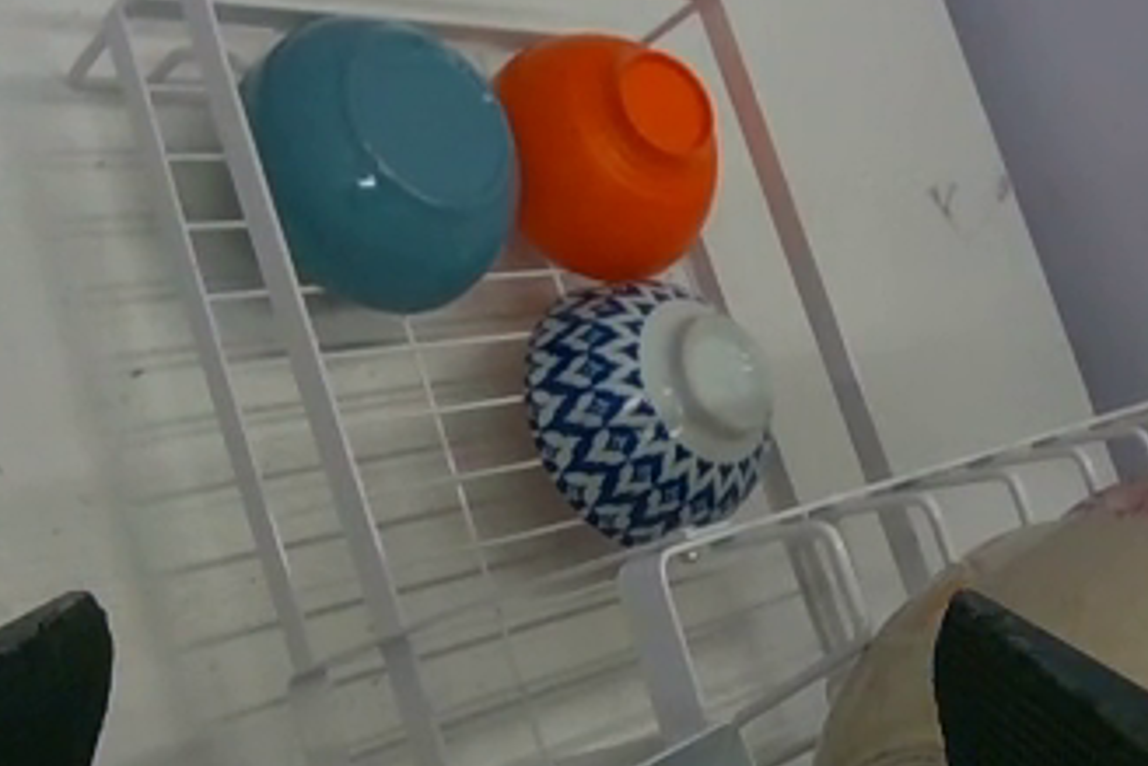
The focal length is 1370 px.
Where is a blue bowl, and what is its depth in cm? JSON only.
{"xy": [383, 134], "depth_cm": 47.7}
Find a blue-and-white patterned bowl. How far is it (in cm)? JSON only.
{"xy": [645, 386], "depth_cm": 52.1}
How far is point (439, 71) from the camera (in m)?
0.503
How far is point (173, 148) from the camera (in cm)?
52.4
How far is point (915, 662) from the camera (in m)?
0.244
